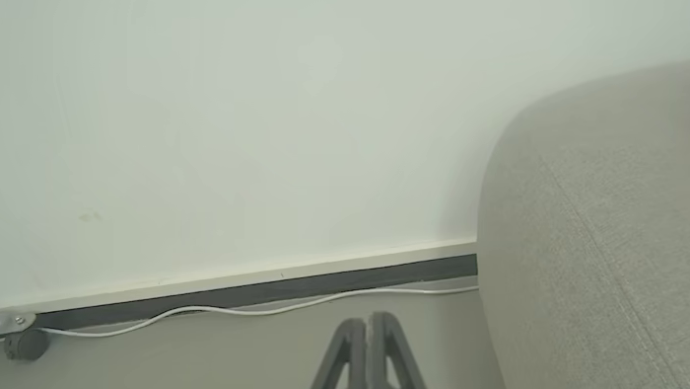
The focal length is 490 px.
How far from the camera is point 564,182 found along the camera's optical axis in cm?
36.8

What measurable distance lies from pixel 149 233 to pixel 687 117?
730mm

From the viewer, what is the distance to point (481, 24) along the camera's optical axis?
62.7 centimetres

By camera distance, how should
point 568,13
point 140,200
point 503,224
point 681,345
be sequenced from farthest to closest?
point 140,200 > point 568,13 > point 503,224 > point 681,345

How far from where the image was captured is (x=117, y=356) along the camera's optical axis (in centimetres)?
81.0

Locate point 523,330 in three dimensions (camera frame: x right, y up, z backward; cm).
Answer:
(14.2, -10.7, -37.5)

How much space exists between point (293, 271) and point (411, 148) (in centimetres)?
29.1

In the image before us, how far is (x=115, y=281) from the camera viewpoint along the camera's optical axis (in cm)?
85.6

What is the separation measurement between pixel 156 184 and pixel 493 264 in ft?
1.69

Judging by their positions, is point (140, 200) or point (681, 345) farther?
point (140, 200)

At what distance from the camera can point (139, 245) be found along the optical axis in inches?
31.93

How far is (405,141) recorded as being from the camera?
0.71m

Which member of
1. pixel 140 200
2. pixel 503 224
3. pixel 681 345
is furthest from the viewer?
pixel 140 200

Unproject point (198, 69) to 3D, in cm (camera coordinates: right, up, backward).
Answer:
(-18.9, 15.6, -66.2)

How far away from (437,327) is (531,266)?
400 millimetres

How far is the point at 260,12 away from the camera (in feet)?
2.06

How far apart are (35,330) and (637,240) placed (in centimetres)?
94.9

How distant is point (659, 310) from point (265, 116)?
1.817 ft

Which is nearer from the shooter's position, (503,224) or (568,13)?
(503,224)

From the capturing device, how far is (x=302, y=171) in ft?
2.42

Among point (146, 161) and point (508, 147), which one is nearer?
point (508, 147)

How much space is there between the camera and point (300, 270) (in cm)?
82.9

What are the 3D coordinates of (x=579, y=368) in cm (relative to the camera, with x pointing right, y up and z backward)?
(13.6, -10.0, -26.9)
